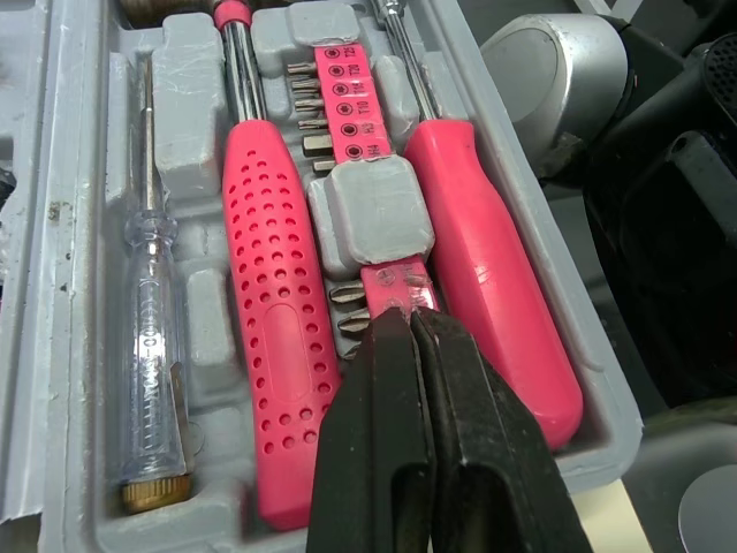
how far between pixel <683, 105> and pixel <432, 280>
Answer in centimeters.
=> 17 centimetres
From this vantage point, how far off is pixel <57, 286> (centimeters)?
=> Maybe 10 centimetres.
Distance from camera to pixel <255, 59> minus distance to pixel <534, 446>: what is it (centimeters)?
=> Around 8 centimetres deeper.
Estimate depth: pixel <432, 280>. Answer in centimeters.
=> Close to 12 centimetres.
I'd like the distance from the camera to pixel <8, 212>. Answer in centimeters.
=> Close to 11 centimetres.
